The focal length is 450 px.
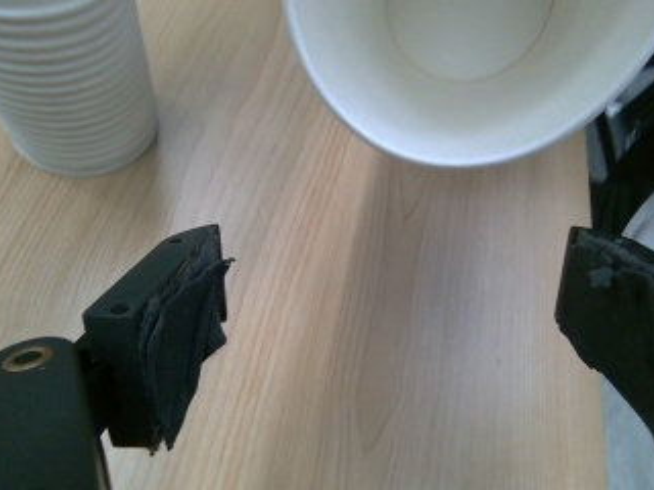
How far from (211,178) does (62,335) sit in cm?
10.4

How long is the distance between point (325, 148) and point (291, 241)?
2.65 inches

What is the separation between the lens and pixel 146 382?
6.9cm

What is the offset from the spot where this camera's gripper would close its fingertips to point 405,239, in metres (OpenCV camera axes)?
(0.030, -0.005, 0.142)

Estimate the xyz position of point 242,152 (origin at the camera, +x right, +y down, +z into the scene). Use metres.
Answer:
(-0.048, -0.053, 0.256)

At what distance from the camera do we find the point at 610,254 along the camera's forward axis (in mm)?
81

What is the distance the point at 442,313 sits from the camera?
23.8 cm

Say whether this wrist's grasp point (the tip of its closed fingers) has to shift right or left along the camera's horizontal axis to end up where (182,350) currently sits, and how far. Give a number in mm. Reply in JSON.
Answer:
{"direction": "left", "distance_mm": 41}

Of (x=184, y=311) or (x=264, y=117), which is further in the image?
(x=264, y=117)

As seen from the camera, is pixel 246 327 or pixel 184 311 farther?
pixel 246 327

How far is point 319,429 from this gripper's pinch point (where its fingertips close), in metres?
0.124

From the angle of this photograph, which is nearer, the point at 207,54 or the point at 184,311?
the point at 184,311

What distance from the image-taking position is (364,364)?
21.8 cm

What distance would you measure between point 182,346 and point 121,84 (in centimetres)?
16.2

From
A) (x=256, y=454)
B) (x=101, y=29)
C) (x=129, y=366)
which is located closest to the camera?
(x=129, y=366)

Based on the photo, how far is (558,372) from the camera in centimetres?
23.6

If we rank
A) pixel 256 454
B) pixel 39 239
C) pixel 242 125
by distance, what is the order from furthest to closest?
pixel 242 125
pixel 39 239
pixel 256 454

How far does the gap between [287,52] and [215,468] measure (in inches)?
9.75

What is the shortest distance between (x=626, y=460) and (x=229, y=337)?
0.709 feet

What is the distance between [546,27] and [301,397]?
0.570 ft

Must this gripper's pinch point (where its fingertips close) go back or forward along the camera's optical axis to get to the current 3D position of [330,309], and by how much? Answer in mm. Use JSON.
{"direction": "forward", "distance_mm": 116}

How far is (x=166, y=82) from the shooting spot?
0.874ft

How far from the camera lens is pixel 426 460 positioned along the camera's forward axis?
0.204 metres

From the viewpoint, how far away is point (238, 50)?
0.288 m

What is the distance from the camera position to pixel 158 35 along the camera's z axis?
0.919ft

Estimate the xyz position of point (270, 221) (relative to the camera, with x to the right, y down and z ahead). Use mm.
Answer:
(-30, -13, 241)

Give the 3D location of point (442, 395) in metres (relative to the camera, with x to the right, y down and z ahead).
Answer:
(0.058, 0.075, 0.219)
